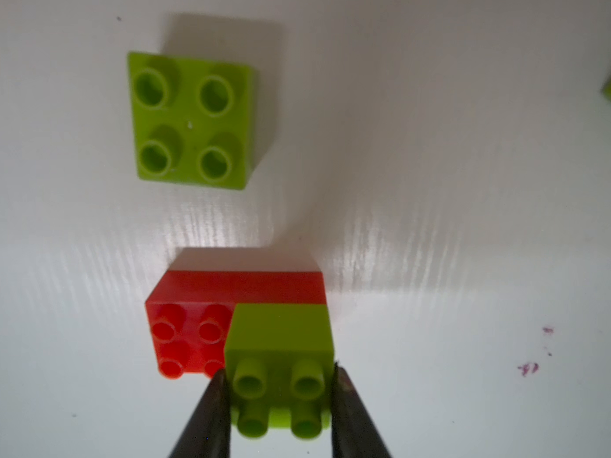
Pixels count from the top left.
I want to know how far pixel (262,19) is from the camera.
Seen from the camera, pixel (262,19) lies at a depth of 8.7 centimetres.
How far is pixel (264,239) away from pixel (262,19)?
Between pixel (264,239) and pixel (262,19), the distance is 6.8 centimetres.
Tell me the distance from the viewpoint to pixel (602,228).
From the lens, pixel (602,228) is about 12.2 centimetres away.
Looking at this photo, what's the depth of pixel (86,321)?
In camera coordinates, pixel (86,321) has a depth of 11.9 centimetres.
